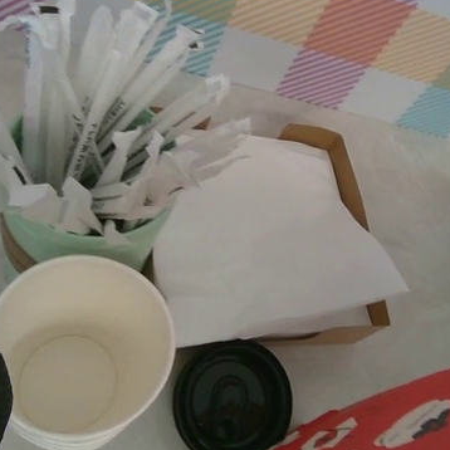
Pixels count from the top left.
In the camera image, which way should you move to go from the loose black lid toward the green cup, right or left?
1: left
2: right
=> 1
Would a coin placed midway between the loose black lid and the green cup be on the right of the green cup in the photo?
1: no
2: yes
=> 2
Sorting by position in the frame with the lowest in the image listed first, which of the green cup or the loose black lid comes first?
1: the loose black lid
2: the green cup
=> 1
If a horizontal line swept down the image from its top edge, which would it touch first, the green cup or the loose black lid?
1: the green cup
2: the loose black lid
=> 1
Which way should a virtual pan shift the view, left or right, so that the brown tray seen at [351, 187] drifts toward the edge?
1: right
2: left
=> 2
